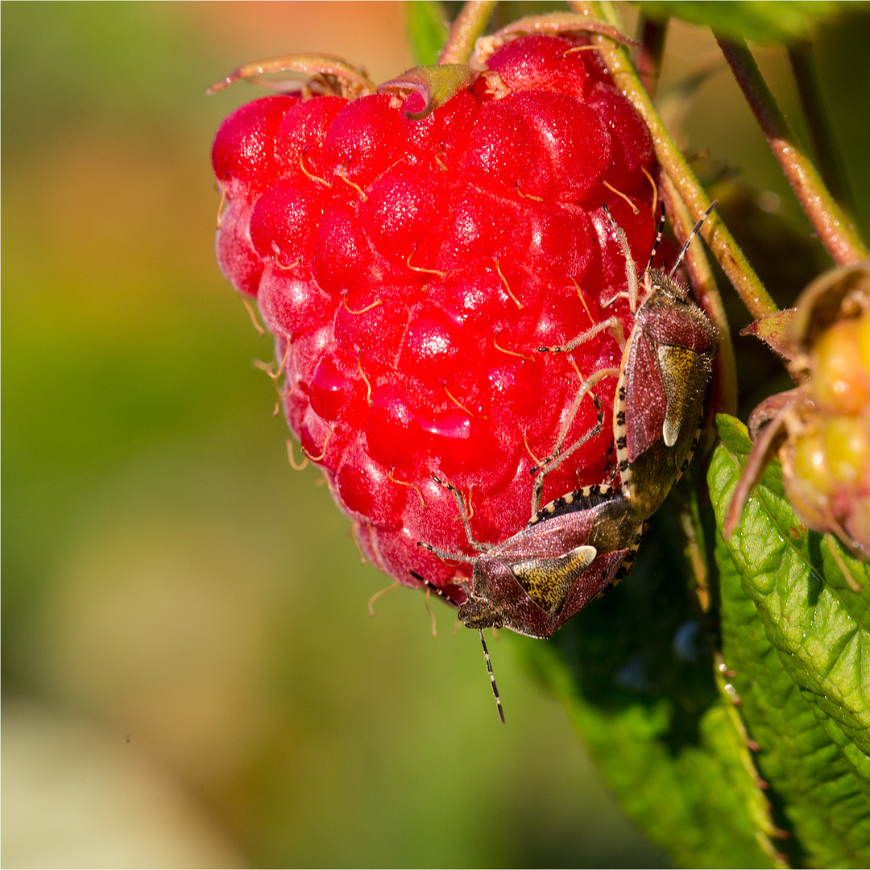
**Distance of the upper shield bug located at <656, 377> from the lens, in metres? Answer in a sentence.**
The upper shield bug located at <656, 377> lies at roughly 0.062m from the camera.

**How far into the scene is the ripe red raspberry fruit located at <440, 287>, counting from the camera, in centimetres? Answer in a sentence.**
In this image, the depth of the ripe red raspberry fruit located at <440, 287> is roughly 6.3cm.

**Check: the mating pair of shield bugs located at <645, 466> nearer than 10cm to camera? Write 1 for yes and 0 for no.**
1

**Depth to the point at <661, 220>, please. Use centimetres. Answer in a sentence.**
The camera sees the point at <661, 220> at a depth of 6.5cm.

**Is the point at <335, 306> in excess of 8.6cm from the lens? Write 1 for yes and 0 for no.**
0

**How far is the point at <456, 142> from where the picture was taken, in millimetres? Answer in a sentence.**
The camera sees the point at <456, 142> at a depth of 63mm.

